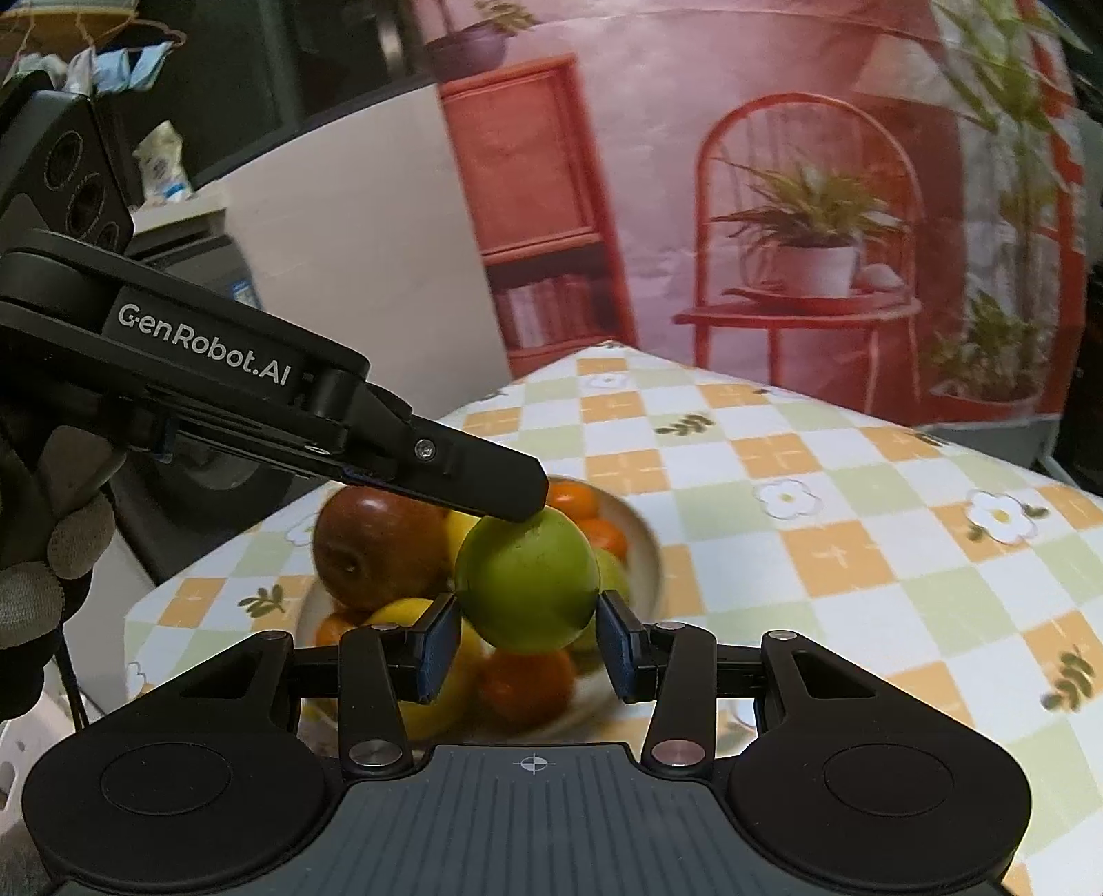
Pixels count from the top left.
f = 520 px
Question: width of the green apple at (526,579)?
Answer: around 39 millimetres

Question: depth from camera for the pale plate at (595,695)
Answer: around 190 millimetres

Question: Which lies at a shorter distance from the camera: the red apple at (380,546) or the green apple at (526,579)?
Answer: the green apple

